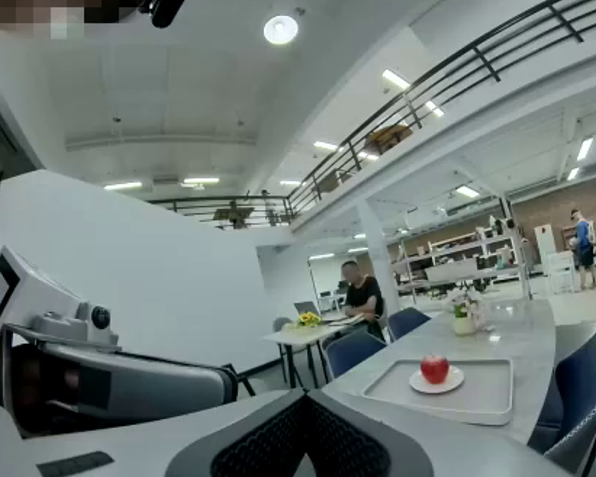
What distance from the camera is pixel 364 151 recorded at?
4.018 m

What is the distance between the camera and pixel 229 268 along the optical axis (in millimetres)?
3091

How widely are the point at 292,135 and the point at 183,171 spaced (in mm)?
3893

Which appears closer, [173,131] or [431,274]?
[431,274]

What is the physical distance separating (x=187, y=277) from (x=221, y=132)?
4949 millimetres

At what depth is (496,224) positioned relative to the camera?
221.2cm

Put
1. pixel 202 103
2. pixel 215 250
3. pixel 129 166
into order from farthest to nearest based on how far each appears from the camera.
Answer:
1. pixel 129 166
2. pixel 202 103
3. pixel 215 250

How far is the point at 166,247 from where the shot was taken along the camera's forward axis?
2529 mm

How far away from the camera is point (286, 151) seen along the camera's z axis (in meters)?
5.815

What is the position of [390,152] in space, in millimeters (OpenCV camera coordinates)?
(1375, -1335, 3175)

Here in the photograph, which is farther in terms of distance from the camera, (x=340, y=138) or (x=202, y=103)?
(x=340, y=138)

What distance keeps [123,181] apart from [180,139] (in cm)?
241.3

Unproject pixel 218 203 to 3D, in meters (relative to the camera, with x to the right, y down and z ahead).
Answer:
(-2.014, -0.923, 5.518)

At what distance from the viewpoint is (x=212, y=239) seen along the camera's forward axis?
3.102 metres

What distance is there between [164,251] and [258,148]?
515.7cm

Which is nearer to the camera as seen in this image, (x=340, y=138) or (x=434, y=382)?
(x=434, y=382)

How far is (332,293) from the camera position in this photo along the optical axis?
587.6cm

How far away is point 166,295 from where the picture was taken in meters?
2.257

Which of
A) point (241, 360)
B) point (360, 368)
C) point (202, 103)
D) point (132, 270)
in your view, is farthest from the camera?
point (202, 103)

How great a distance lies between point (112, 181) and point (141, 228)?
5463mm

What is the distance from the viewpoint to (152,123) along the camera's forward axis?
4.960 metres

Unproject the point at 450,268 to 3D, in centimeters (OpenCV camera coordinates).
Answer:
(211.6, 34.6, 265.7)

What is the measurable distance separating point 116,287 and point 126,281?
0.422 ft
